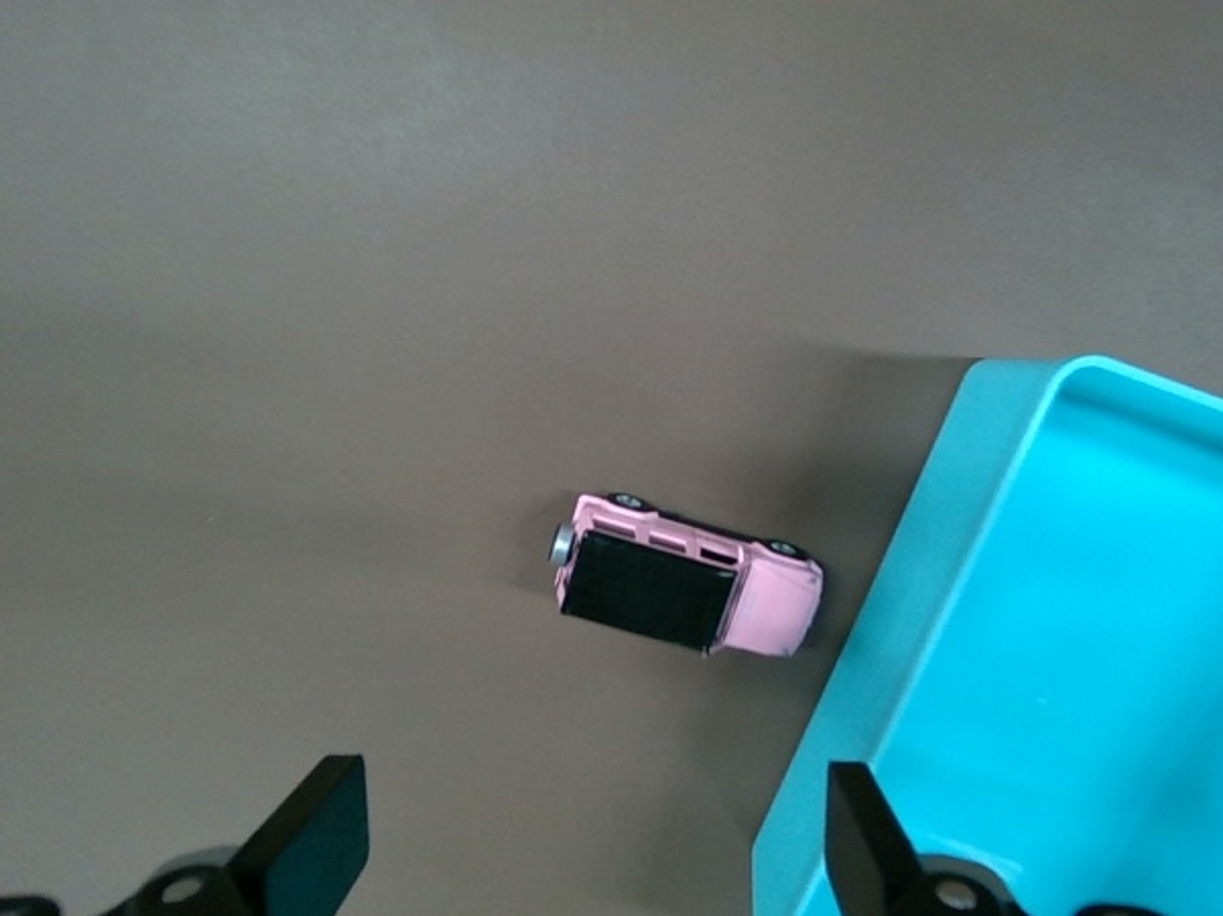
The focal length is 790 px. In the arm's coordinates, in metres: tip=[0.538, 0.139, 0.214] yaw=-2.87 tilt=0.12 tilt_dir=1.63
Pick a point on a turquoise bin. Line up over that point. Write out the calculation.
Turquoise bin: at (1057, 671)
Where the gripper would land: (636, 527)
Error right in the image ~ 0.211 m
Error up in the image ~ -0.087 m
Image right, in the arm's axes = (cos(yaw), sin(yaw)) = (cos(-2.87), sin(-2.87)) = (-0.963, -0.268)
Image up, in the arm's axes = (-sin(yaw), cos(yaw)) = (0.268, -0.963)
Move = error right * image right + error up * image up = 0.211 * (-0.963, -0.268) + (-0.087) * (0.268, -0.963) = (-0.227, 0.027) m
New position = tip + move = (0.538, 0.139) + (-0.227, 0.027) = (0.311, 0.166) m
Distance to move = sqrt((-0.227)**2 + 0.027**2) = 0.229 m
Lined up before moving (within 0.02 m)? 0.229 >= 0.02, so no
